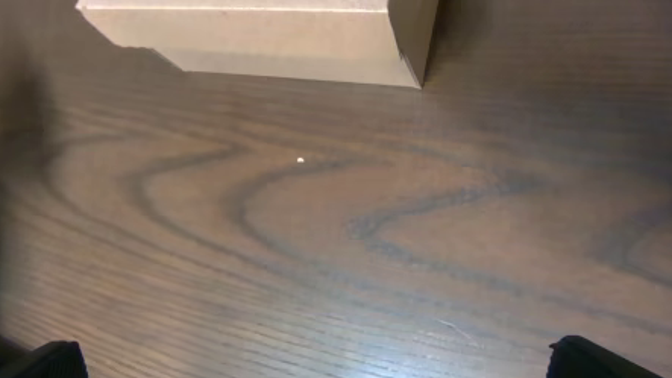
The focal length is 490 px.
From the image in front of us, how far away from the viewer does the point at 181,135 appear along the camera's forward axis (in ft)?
1.239

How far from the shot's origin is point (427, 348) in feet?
0.957

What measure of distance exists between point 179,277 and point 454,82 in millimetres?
234

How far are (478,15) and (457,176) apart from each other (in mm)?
105

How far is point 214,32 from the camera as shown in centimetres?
27.6

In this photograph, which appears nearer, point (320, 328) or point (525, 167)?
point (525, 167)

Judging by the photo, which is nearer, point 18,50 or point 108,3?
point 108,3

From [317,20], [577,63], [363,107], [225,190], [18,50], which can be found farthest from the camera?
[18,50]

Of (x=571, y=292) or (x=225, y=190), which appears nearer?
(x=571, y=292)

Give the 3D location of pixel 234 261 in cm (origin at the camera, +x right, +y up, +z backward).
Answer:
(-7.2, -5.1, -34.3)

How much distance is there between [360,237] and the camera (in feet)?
1.041

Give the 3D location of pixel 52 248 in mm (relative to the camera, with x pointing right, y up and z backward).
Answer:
(-240, -50, -401)

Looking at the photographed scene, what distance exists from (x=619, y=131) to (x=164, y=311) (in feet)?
1.041

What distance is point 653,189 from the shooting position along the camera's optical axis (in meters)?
0.270

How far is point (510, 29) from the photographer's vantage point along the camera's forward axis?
31.0 cm

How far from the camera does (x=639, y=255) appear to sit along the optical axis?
26.6cm

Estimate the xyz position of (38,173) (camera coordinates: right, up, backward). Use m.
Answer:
(-0.264, 0.014, -0.422)

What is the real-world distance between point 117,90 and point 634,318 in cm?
40.0

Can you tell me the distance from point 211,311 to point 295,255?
0.244 ft

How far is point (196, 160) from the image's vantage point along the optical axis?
369 millimetres

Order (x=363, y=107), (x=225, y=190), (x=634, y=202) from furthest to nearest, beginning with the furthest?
(x=225, y=190) → (x=363, y=107) → (x=634, y=202)

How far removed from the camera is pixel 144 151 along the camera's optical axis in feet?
1.270

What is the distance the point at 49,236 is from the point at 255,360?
0.220 meters
